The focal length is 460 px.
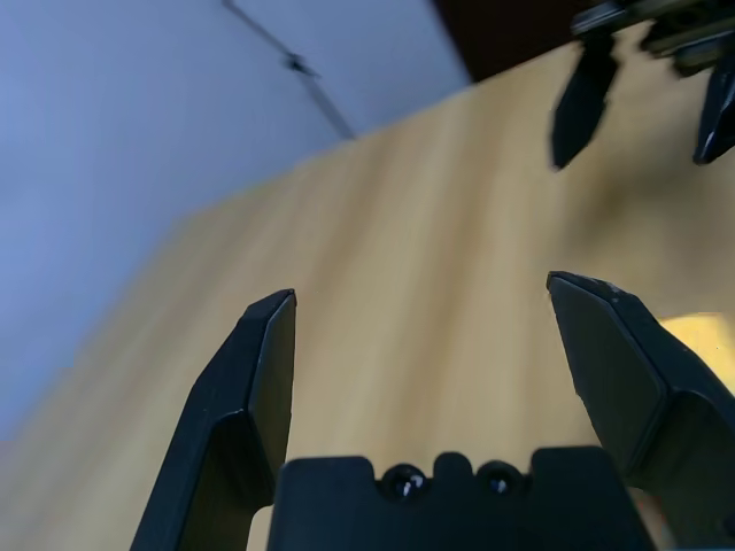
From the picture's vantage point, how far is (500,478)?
6.2 cm

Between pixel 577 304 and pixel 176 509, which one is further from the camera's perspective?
pixel 577 304

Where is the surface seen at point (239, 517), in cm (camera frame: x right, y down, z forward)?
(-2.3, 4.4, 8.2)

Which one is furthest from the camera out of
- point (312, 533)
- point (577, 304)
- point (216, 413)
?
point (577, 304)

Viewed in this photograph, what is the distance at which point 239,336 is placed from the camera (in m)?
0.098

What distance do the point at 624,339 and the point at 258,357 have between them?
71 mm

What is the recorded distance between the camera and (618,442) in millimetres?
86

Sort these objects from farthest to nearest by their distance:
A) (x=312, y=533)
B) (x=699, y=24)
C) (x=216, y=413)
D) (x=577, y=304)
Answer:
(x=699, y=24) > (x=577, y=304) > (x=216, y=413) > (x=312, y=533)

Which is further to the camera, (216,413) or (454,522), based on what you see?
(216,413)

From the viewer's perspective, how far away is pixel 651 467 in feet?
0.263

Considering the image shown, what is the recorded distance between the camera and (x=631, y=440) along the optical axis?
8.2 centimetres

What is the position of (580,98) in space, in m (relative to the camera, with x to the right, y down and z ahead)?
(0.120, -0.102, 0.255)

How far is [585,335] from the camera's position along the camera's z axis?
0.103m

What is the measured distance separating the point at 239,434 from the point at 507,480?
1.79 inches

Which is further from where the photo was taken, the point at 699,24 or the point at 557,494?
the point at 699,24

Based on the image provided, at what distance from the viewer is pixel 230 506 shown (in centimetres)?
7.9

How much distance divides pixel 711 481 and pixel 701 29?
0.230 m

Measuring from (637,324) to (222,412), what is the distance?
8.0 cm

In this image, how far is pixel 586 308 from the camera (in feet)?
0.340

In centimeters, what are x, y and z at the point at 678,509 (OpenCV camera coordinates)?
(5.2, 3.9, 7.6)

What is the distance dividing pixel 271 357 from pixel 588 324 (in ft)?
0.232

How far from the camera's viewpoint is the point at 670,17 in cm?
21.9
